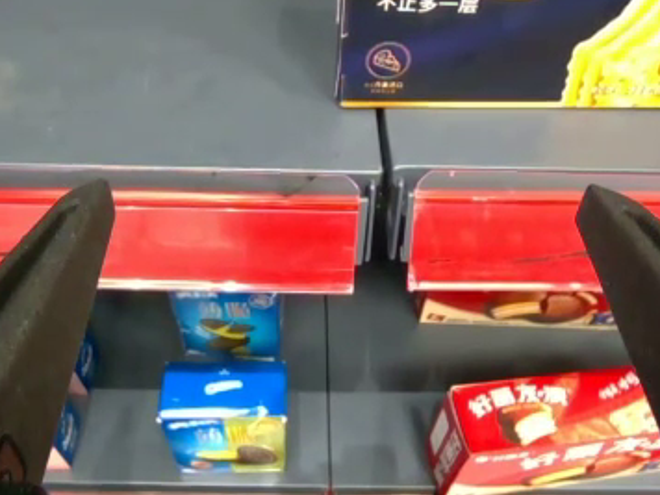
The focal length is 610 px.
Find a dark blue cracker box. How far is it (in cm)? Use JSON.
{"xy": [221, 408], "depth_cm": 44.4}
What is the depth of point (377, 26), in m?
0.217
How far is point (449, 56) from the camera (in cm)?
22.5
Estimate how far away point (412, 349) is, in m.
0.616
